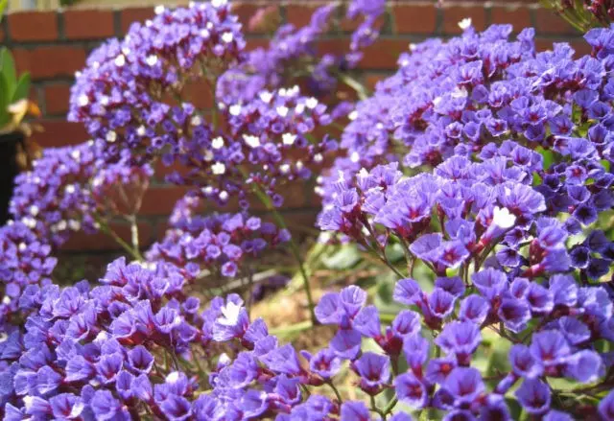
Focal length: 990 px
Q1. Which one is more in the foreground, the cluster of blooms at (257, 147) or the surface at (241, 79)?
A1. the cluster of blooms at (257, 147)

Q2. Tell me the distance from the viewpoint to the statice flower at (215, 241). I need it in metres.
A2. roughly 0.650 m

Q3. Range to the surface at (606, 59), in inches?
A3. roughly 21.7 in

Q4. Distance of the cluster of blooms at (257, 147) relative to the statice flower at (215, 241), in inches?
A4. roughly 2.8 in

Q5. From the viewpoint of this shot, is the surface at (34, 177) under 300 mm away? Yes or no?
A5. no

